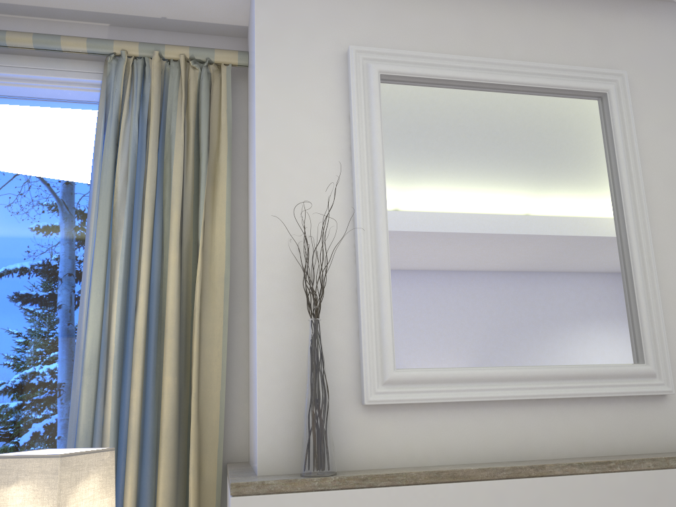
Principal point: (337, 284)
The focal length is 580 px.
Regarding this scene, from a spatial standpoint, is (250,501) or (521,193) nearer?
(250,501)

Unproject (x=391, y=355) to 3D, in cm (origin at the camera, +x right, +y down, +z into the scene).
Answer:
(13, 17, 139)

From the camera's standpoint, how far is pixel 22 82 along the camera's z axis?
180cm

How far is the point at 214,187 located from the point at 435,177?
2.19 ft

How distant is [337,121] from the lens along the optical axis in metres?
1.54

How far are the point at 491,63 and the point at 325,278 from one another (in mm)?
783

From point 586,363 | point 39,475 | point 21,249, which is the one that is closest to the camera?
point 39,475

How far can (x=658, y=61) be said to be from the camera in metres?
1.79

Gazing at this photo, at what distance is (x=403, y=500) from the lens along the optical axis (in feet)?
4.16

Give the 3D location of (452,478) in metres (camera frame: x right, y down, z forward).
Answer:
(0.25, 0.43, 1.30)

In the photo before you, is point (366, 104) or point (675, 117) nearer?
point (366, 104)

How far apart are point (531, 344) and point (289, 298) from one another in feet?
2.08

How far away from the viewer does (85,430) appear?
154 centimetres

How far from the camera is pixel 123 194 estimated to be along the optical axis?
5.55ft

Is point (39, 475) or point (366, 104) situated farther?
point (366, 104)

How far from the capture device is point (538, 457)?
57.2 inches

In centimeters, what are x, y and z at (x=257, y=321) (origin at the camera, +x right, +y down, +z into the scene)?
(-19, 9, 139)

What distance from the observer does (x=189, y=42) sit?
192cm

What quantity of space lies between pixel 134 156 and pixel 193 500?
3.24ft

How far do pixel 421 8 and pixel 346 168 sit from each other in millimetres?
550

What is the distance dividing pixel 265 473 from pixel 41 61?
1.42m

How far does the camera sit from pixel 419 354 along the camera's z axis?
1.44m

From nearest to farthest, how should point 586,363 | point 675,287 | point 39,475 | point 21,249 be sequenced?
point 39,475 < point 586,363 < point 675,287 < point 21,249
